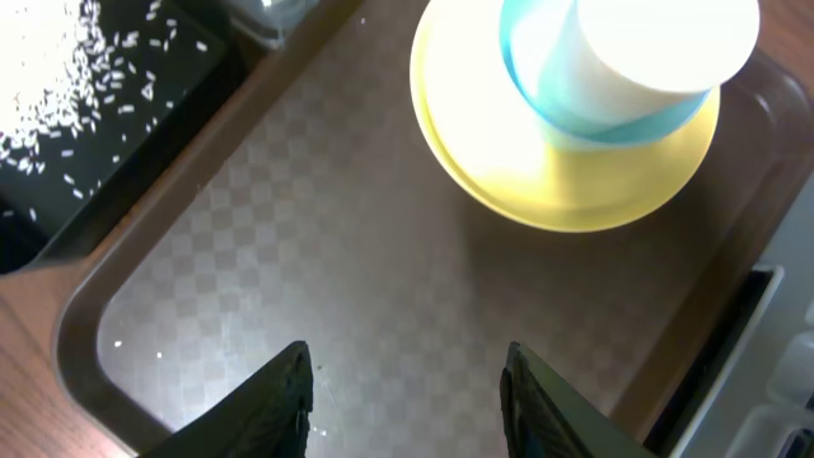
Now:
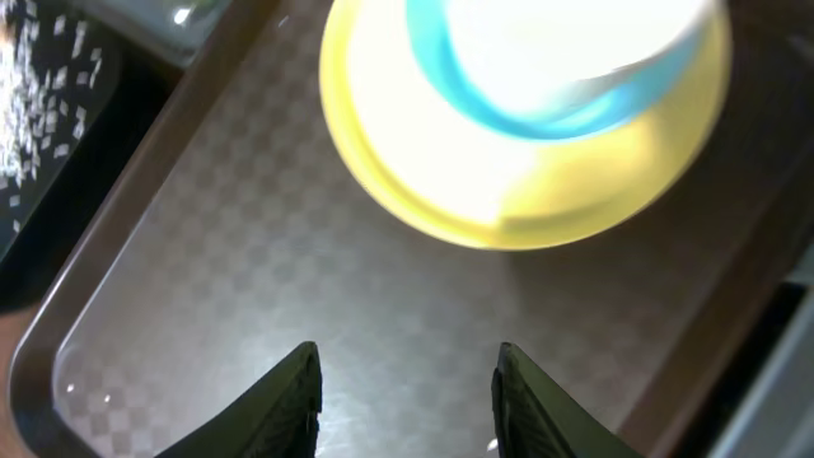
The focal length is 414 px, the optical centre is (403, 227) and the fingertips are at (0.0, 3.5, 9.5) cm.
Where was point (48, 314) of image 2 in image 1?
[100, 274]
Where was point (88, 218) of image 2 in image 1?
[151, 180]
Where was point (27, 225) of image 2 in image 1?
[106, 183]
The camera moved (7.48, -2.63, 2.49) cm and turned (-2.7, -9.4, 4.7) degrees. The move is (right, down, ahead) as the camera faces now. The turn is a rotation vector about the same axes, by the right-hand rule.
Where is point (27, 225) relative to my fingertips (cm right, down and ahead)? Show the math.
Match in image 1: (106, 183)
Lens distortion: small
With the camera's turn undone = (106, 183) rotated by (2.7, 9.4, -4.7) degrees = (195, 188)
Disparity in x = 195 - 27 = 168 px
Pixels from centre = 195 - 403 = -208 px
Depth = (focal length * move right - pixels from centre * move ahead) / disparity = (414 * 7.48 - (-208) * 2.49) / 168 = (3096.72 - (-517.92)) / 168 = 3614.64 / 168 = 21.5 cm
Right of the camera ~ -19.8 cm
Down from the camera ~ -0.1 cm
Offset = (right, down, depth) - fingertips = (-19.8, -0.1, 21.5) - (0.0, 3.5, 9.5) = (-19.8, -3.6, 12.0) cm
Is that point where the fingertips would close? no
